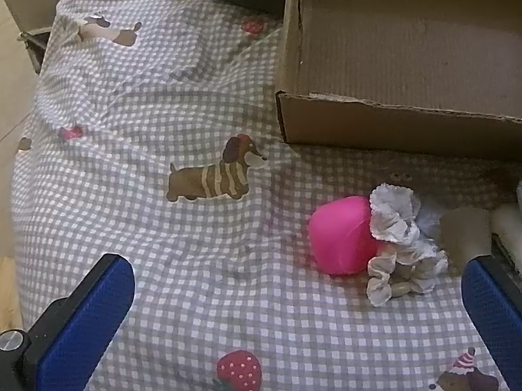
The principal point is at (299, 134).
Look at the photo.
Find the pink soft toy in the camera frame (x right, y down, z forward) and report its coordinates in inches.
(0.9, 2.0, 7.6)
